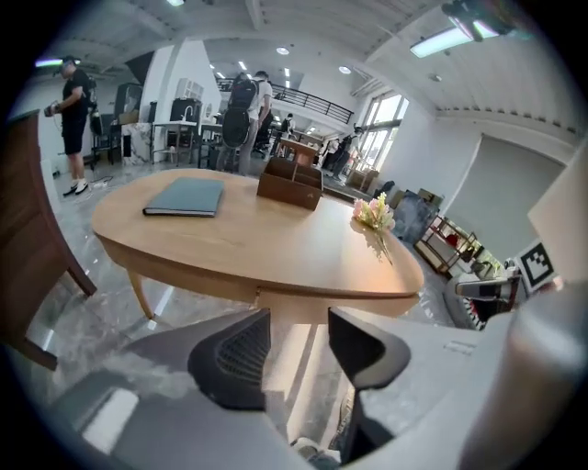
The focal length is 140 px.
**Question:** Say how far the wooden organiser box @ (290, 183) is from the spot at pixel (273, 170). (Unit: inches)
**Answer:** 5 in

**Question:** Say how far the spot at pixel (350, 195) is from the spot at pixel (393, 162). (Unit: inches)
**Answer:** 71 in

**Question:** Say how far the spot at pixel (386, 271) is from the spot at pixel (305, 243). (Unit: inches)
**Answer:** 8 in

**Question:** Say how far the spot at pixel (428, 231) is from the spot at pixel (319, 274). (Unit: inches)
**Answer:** 110 in

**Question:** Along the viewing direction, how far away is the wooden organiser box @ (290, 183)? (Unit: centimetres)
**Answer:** 39 cm

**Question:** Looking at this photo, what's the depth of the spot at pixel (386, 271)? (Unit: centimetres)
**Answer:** 28 cm

